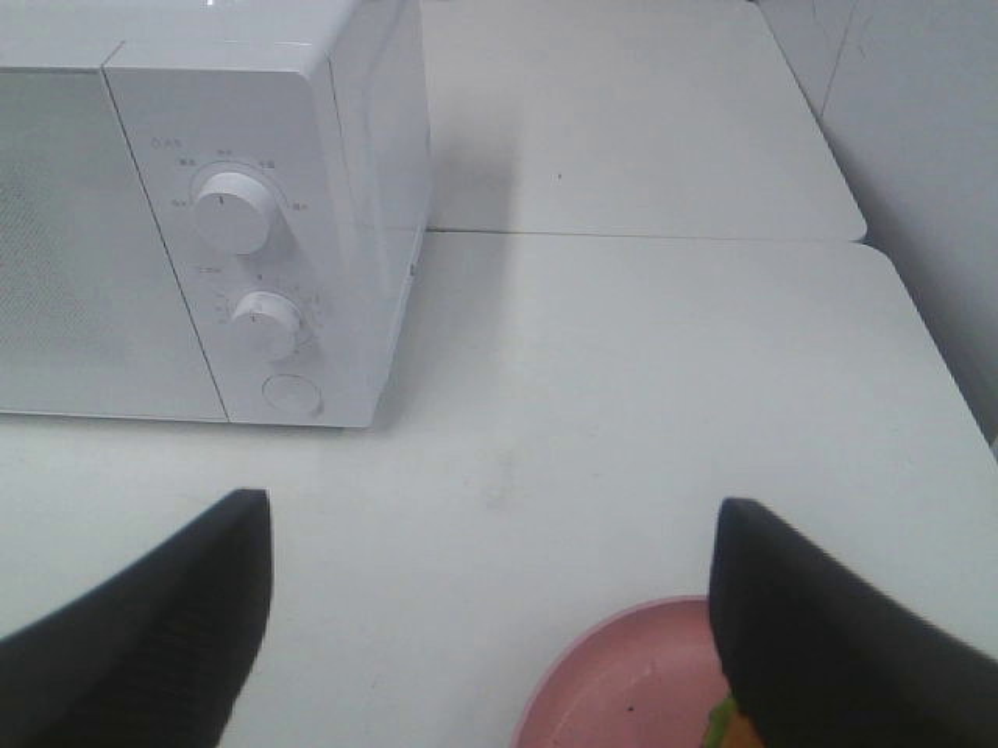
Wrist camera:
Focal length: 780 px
> Sharing only one half of the picture, left or right, which half would mostly leave out the timer knob @ (237, 211)?
right
> If this photo were flipped left to right, which half would the part of the microwave @ (215, 159) appear in, right or left?
right
